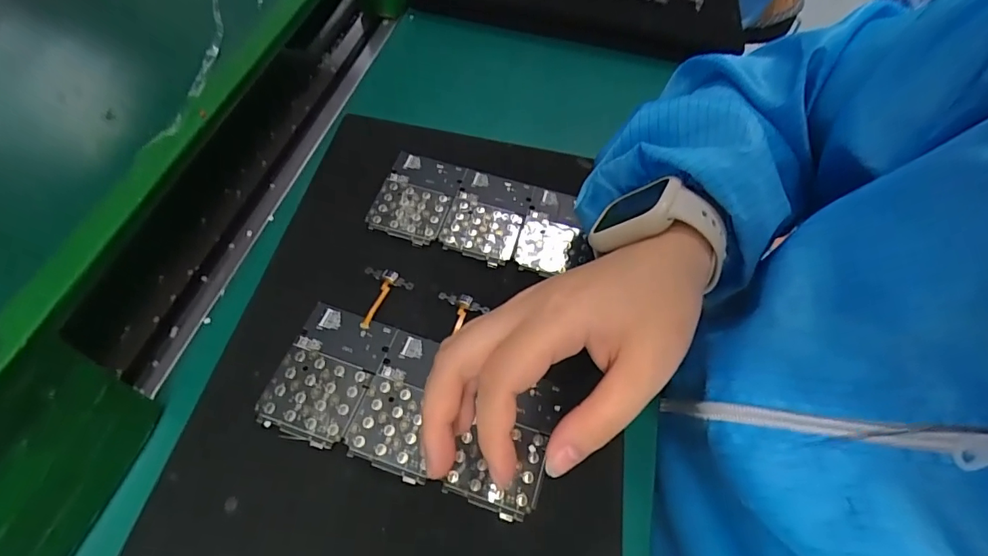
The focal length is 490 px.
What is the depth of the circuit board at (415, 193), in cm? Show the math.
Endpoints: (433, 159), (396, 237)
Physical span ≈ 6.5 cm
Span in pixels = √((433 − 396)² + (237 − 159)²) = 86 px
Distance = focal length × physical span / span in pixels = 490 × 6.5 / 86 = 37.0 cm
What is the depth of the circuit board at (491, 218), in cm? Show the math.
Endpoints: (504, 178), (473, 258)
Physical span ≈ 6.4 cm
Span in pixels = √((504 − 473)² + (258 − 178)²) = 86 px
Distance = focal length × physical span / span in pixels = 490 × 6.4 / 86 = 36.5 cm
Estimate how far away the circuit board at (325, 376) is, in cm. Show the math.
Endpoints: (358, 315), (292, 438)
Physical span ≈ 8.4 cm
Span in pixels = √((358 − 292)² + (438 − 315)²) = 140 px
Distance = focal length × physical span / span in pixels = 490 × 8.4 / 140 = 29.4 cm
